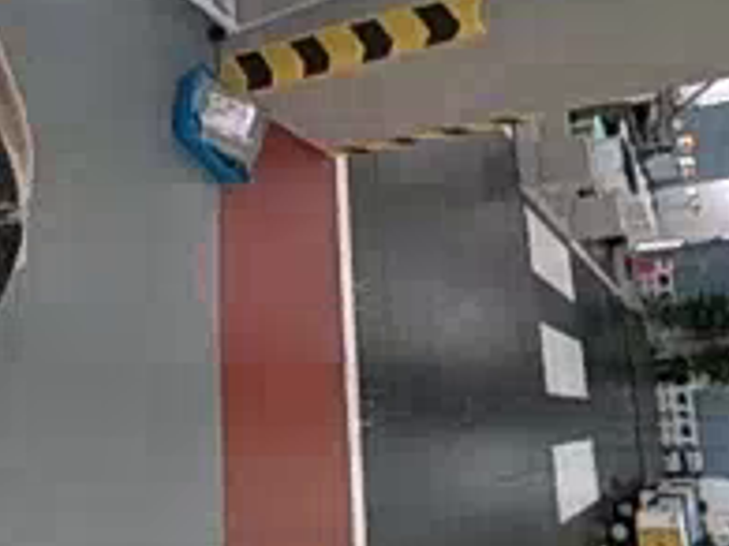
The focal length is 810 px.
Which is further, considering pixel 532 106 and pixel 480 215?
pixel 480 215

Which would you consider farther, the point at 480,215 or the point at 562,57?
the point at 480,215

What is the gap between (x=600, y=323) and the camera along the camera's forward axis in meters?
9.749

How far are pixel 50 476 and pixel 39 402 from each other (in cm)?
15.0

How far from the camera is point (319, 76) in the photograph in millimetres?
2334

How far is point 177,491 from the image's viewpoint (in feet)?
6.524

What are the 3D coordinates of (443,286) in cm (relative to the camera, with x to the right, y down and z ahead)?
(39.5, 6.2, 429.4)

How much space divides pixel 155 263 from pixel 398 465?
1721 mm

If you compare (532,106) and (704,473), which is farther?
(704,473)

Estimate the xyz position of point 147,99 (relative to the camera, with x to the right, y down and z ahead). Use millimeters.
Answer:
(-563, -450, 2034)

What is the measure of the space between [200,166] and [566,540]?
201.24 inches

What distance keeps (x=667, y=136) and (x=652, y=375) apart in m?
4.941

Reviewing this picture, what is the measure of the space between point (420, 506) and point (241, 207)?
5.722 feet

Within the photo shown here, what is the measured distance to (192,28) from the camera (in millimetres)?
2280

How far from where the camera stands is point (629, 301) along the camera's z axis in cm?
1320.1

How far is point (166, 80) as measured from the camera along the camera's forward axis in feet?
6.981

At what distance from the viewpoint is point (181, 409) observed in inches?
80.08

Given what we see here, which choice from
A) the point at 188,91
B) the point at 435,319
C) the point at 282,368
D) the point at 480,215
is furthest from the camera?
the point at 480,215

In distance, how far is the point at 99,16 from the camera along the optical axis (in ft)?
6.169

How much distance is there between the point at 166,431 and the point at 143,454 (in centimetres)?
10.1

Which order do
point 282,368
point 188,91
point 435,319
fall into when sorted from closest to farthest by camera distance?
point 188,91 → point 282,368 → point 435,319

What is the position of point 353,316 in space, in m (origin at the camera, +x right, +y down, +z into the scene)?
(-0.051, 0.159, 3.122)

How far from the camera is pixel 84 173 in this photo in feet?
5.827
